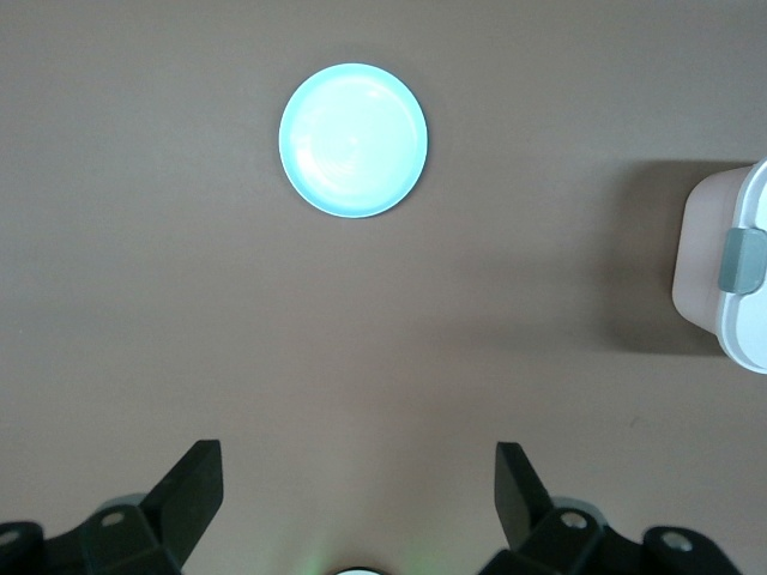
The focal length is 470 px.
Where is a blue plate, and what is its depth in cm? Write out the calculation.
Pixel: (352, 128)
Edge pixels: (353, 64), (353, 217)
Size in the image = 217 - 64 = 153 px
Real size: about 18.5 cm
Distance = focal length * real size / size in the image = 470 * 18.5 / 153 = 56.8 cm
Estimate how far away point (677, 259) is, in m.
0.598
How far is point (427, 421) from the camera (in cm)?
66.5
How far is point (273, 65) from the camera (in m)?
0.578
